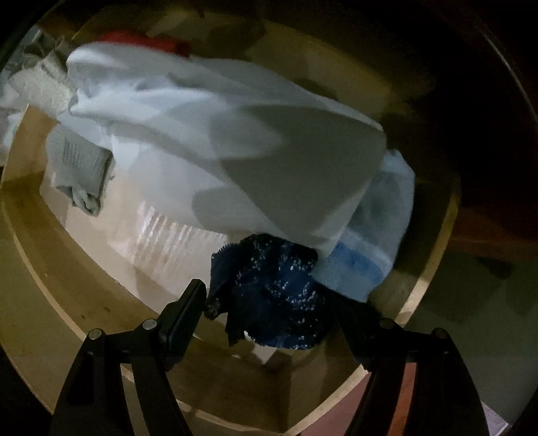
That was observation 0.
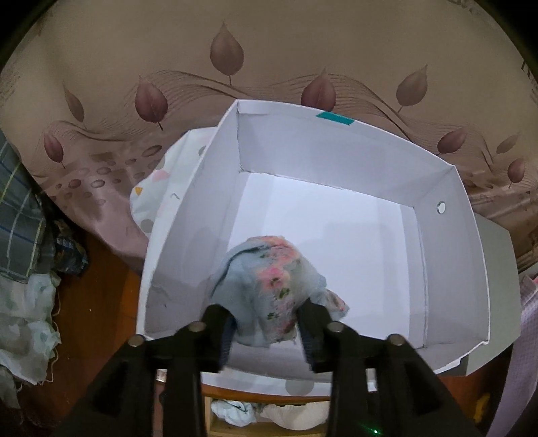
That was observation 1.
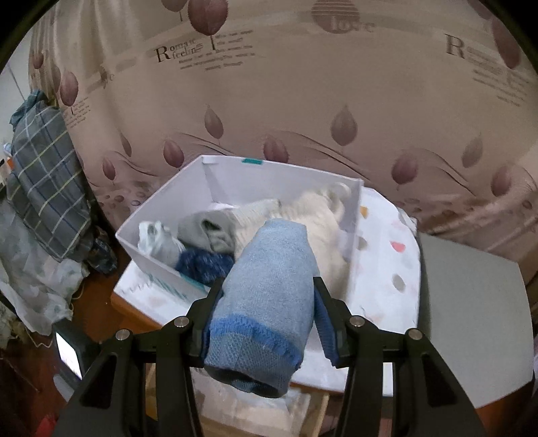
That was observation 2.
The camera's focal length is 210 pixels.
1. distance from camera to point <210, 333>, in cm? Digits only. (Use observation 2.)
7.1
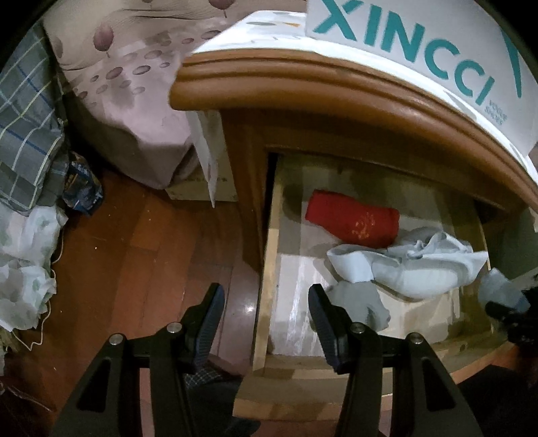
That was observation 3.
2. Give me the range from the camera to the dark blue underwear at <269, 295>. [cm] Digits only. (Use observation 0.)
10.8
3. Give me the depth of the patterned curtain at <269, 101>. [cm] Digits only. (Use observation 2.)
35.3
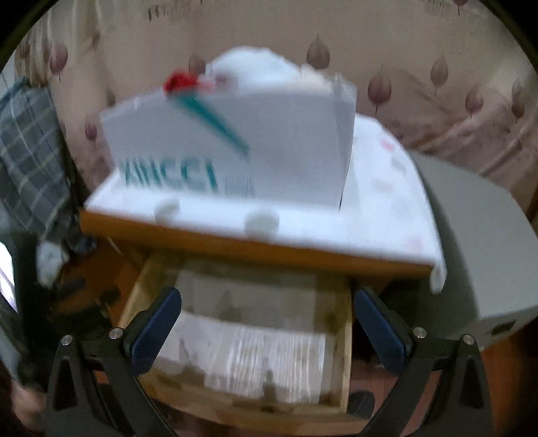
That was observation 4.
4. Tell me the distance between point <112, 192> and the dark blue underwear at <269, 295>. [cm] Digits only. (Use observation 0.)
14.2
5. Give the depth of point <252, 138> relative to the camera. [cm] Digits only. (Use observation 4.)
15.2
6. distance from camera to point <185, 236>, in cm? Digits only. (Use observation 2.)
27.2
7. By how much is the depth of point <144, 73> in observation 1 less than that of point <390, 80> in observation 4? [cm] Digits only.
9.8
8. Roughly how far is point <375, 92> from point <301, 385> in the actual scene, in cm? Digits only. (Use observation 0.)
23.7
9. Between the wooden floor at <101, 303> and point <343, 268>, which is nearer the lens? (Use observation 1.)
point <343, 268>
